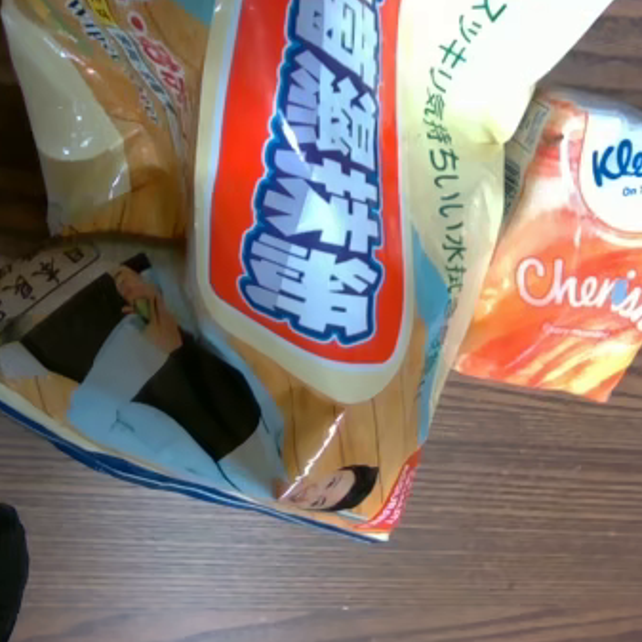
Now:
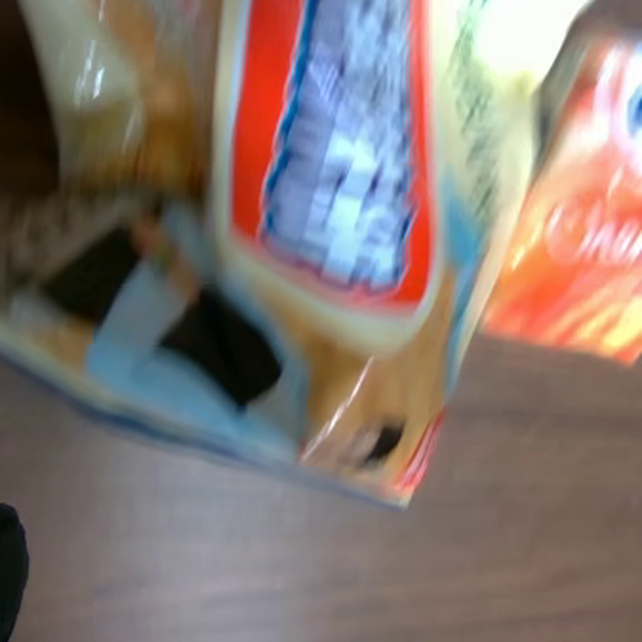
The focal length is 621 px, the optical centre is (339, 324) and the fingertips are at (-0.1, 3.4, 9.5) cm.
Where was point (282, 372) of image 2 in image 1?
[260, 420]
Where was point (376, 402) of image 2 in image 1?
[351, 448]
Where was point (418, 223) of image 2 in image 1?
[390, 275]
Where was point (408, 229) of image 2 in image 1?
[381, 281]
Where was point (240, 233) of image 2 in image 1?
[219, 290]
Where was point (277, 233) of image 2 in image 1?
[255, 287]
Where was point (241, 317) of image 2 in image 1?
[220, 368]
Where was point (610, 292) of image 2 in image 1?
[577, 339]
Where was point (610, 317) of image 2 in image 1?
[578, 362]
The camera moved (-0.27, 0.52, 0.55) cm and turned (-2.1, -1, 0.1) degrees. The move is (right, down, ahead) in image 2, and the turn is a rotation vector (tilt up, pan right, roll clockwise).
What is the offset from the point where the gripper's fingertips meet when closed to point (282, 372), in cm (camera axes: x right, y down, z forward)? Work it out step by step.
Match in image 1: (260, 420)
Lens distortion: small
Corrected for the turn = (260, 420) rotated by (2.1, 1, -0.1) degrees = (272, 397)
Parallax in y = 397 − 372 = 25 px
Pixels from centre = 397 − 324 = 73 px
Depth = (focal length × move down − pixels from centre × move ahead) ÷ parallax = (621 × 0.52 − 73 × 0.55) ÷ 25 = (322.92 − 40.15) ÷ 25 = 282.77 ÷ 25 = 11.3 cm
Right of the camera = (x − centre x) × depth ÷ focal length = (282 − 339) × 11.3 ÷ 621 = -1.0 cm
Down from the camera = (y − centre y) × depth ÷ focal length = (372 − 324) × 11.3 ÷ 621 = 0.9 cm
From the fingertips = (right, down, depth) − fingertips = (-1.0, 0.9, 11.3) − (-0.1, 3.4, 9.5) = (-0.9, -2.5, 1.8) cm
Is that point where the fingertips would close? no
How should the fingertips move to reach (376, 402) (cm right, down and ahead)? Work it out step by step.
Match in image 1: (351, 448)
Lens distortion: small
Corrected for the turn = (351, 448) rotated by (2.1, 1, -0.1) degrees = (362, 425)
Parallax in y = 425 − 402 = 23 px
Pixels from centre = 425 − 324 = 101 px
Depth = (focal length × move down − pixels from centre × move ahead) ÷ parallax = (621 × 0.52 − 101 × 0.55) ÷ 23 = (322.92 − 55.55) ÷ 23 = 267.37 ÷ 23 = 11.6 cm
Right of the camera = (x − centre x) × depth ÷ focal length = (376 − 339) × 11.6 ÷ 621 = 0.7 cm
Down from the camera = (y − centre y) × depth ÷ focal length = (402 − 324) × 11.6 ÷ 621 = 1.5 cm
From the fingertips = (right, down, depth) − fingertips = (0.7, 1.5, 11.6) − (-0.1, 3.4, 9.5) = (0.8, -1.9, 2.1) cm
Is that point where the fingertips would close? no
